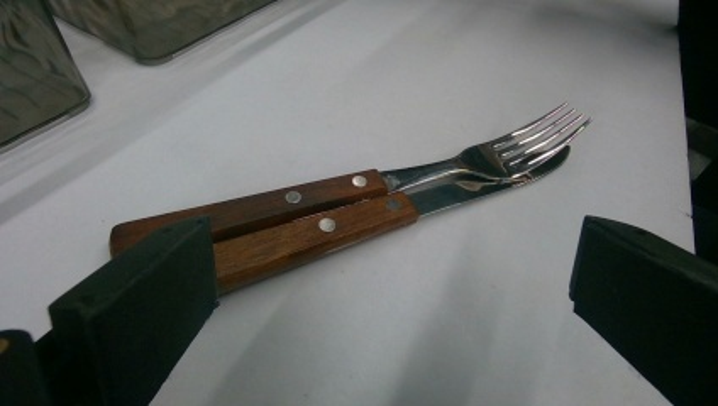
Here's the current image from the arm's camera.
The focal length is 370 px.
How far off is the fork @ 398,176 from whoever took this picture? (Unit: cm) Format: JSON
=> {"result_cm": 15.6}
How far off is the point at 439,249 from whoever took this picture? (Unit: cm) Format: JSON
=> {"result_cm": 14.4}
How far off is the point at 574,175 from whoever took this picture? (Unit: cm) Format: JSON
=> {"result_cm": 18.3}
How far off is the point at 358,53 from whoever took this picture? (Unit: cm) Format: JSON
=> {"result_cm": 22.2}
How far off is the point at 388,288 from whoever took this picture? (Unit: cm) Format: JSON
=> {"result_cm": 13.1}
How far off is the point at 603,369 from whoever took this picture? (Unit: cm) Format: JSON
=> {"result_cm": 12.4}
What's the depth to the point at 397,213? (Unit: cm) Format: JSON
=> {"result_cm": 13.9}
